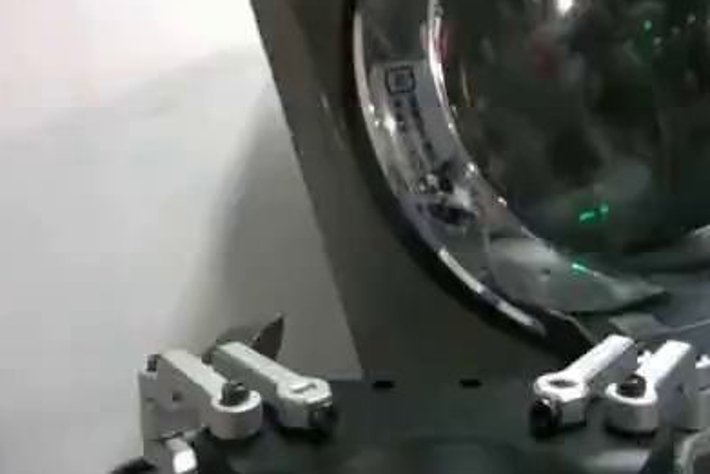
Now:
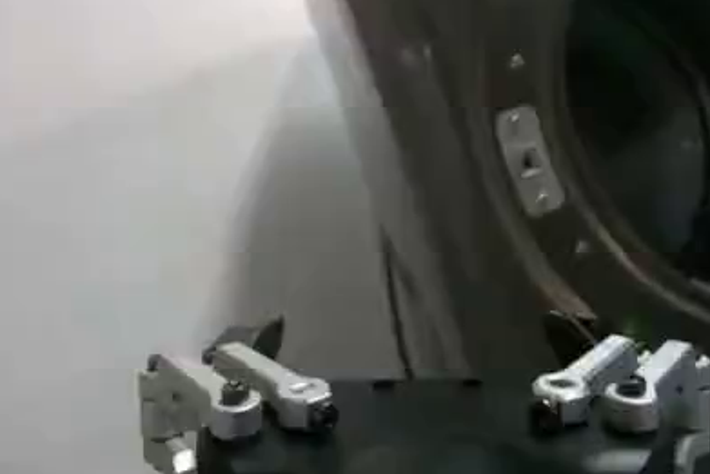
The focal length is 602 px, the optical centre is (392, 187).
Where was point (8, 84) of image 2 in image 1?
[18, 80]
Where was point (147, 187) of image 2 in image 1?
[138, 173]
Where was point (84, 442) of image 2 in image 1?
[77, 400]
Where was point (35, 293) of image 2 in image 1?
[37, 267]
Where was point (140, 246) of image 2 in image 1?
[131, 226]
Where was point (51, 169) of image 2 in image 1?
[54, 156]
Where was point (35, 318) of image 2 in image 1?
[37, 289]
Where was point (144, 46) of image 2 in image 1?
[138, 45]
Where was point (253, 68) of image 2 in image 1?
[236, 64]
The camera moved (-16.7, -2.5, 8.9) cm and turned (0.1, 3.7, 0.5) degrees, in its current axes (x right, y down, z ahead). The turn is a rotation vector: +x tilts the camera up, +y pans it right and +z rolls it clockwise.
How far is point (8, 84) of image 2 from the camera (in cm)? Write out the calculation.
In image 1: (18, 80)
Lens distortion: small
Corrected for the turn = (18, 80) rotated by (-0.1, -3.7, -0.5) degrees = (-39, 80)
Disparity in x = -39 - 8 = -47 px
Pixels from centre = -39 - 392 = -431 px
Depth = (focal length * move right - pixels from centre * move ahead) / disparity = (602 * (-16.7) - (-431) * 8.9) / (-47) = (-10053.4 - (-3835.9)) / (-47) = -6217.5 / (-47) = 132.3 cm
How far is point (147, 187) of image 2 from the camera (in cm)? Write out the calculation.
In image 1: (138, 173)
Lens distortion: small
Corrected for the turn = (138, 173) rotated by (-0.1, -3.7, -0.5) degrees = (91, 176)
Disparity in x = 91 - 147 = -56 px
Pixels from centre = 91 - 392 = -301 px
Depth = (focal length * move right - pixels from centre * move ahead) / disparity = (602 * (-16.7) - (-301) * 8.9) / (-56) = (-10053.4 - (-2678.9)) / (-56) = -7374.5 / (-56) = 131.7 cm
